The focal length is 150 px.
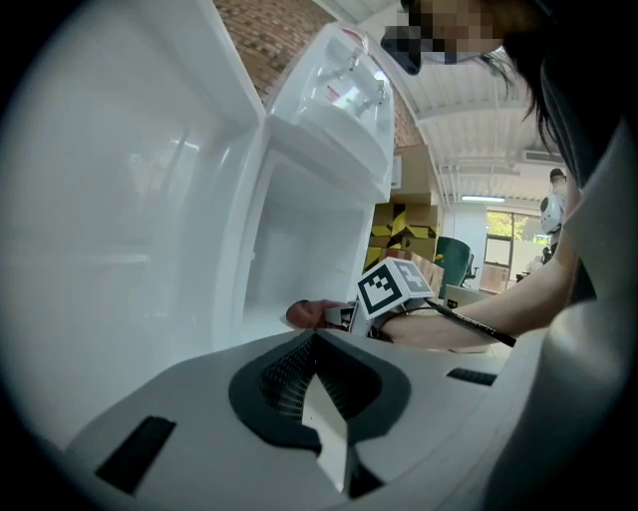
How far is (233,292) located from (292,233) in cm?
25.9

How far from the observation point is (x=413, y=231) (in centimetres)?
56.6

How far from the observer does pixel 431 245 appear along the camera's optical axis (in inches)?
20.71

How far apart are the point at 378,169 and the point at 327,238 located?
0.205 metres

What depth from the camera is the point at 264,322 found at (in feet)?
1.046

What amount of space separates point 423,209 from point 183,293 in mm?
742

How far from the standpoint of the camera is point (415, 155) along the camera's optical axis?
482 mm

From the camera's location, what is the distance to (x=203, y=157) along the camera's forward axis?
10.7cm

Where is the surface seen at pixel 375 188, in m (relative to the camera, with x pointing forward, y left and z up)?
(0.273, -0.109, 0.129)

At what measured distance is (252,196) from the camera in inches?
6.33

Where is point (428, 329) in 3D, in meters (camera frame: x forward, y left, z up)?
(0.157, -0.139, -0.098)

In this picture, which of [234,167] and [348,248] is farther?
[348,248]

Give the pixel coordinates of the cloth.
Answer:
(304, 314)

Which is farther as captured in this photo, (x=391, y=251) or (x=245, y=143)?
(x=391, y=251)

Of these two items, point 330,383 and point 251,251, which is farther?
point 251,251

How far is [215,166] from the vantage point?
11.6cm

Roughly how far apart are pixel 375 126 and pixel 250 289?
516 millimetres

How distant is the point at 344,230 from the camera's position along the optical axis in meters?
0.362
